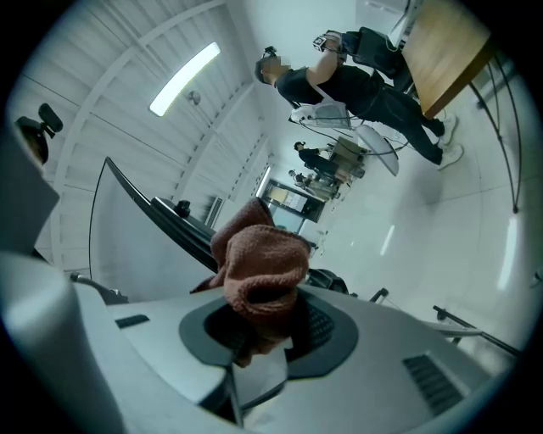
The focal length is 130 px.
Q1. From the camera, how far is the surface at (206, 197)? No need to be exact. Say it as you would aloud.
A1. Two hundred sixty-two centimetres

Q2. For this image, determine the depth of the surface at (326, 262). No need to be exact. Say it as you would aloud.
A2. Two hundred twenty centimetres

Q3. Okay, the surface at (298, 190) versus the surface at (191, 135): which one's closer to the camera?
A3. The surface at (191, 135)

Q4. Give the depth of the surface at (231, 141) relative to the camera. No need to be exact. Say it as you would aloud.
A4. Two hundred forty-seven centimetres

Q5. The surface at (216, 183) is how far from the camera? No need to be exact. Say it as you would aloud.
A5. Two hundred seventy-one centimetres

